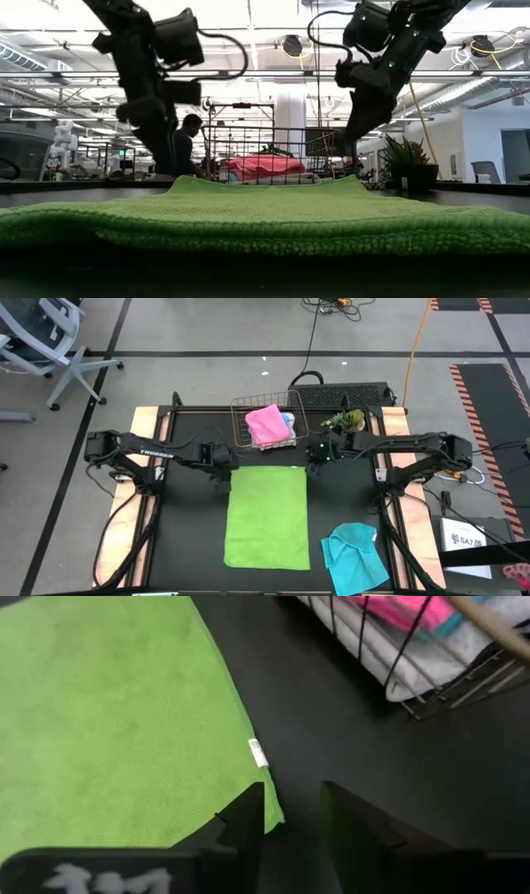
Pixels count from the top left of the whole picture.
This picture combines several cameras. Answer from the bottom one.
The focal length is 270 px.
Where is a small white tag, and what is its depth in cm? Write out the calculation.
Position in the image: (258, 752)
Edge pixels: (252, 738), (263, 767)
Size in pixels = √((263 − 252)² + (767 − 738)²) = 31 px
Physical size ≈ 2.4 cm
Distance = focal length × physical size / size in pixels = 270 × 2.4 / 31 = 20.9 cm
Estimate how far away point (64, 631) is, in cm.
25.6
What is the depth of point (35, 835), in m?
0.211
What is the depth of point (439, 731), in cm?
19.7
